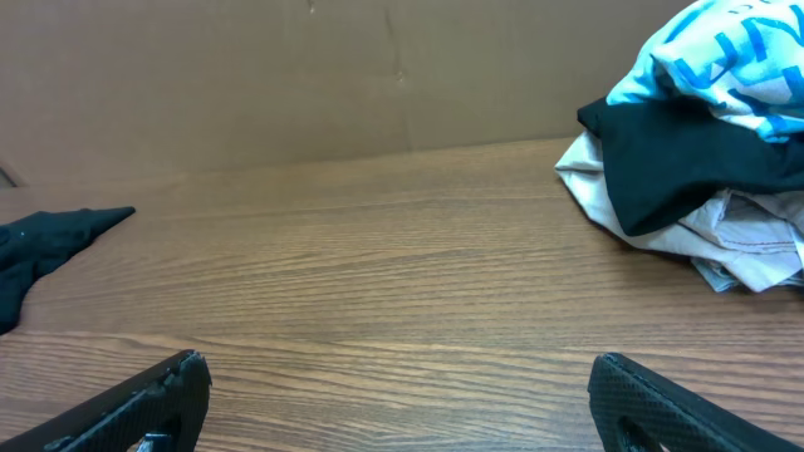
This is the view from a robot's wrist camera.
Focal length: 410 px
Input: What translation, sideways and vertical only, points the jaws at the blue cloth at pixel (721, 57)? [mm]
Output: right: 223 millimetres, up: 61 millimetres
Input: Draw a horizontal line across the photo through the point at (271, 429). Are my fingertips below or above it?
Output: above
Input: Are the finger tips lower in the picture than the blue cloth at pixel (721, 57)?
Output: yes
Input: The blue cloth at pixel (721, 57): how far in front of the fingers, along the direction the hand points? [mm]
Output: about 234 millimetres
